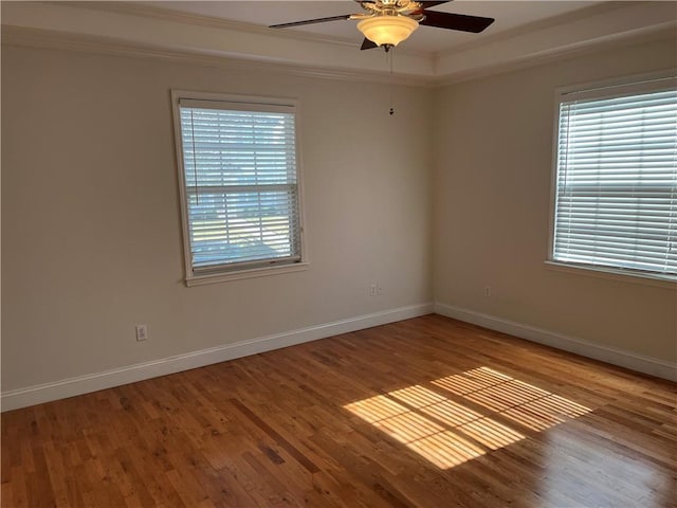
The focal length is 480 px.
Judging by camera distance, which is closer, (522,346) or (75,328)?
(75,328)

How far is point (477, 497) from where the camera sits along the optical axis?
7.37 ft

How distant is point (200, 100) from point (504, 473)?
3270 millimetres

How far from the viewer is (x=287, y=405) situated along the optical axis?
324cm

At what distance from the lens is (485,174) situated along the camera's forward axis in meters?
4.67

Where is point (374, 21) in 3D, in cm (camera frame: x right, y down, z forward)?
(16, -104, 216)

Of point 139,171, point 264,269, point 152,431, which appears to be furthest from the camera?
point 264,269

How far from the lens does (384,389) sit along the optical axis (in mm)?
3453

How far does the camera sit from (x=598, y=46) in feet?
11.9

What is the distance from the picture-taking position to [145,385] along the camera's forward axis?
3625mm

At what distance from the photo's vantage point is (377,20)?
2148mm

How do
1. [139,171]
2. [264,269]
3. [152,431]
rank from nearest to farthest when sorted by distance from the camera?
[152,431], [139,171], [264,269]

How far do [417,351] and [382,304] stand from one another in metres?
0.91

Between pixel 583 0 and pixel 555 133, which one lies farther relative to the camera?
pixel 555 133

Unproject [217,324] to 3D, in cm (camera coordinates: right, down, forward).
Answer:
(-102, 59, 404)

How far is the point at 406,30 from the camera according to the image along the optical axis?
2207 mm

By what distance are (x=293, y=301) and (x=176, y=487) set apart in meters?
2.18

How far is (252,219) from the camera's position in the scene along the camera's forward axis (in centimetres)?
409

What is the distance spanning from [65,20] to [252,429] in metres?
2.80

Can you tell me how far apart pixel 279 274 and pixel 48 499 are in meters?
2.38

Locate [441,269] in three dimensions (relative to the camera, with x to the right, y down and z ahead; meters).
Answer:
(1.13, 0.17, 5.28)

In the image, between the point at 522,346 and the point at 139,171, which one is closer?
the point at 139,171

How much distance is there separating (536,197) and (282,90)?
2.41 meters
